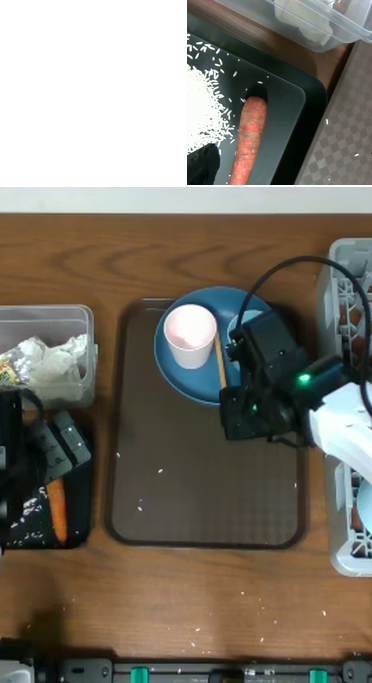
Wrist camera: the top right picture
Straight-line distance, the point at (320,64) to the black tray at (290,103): 7 centimetres.
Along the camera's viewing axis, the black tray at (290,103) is 21 centimetres out.
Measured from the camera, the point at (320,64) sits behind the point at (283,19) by 4 centimetres.
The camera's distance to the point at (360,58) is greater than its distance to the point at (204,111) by 5 centimetres.
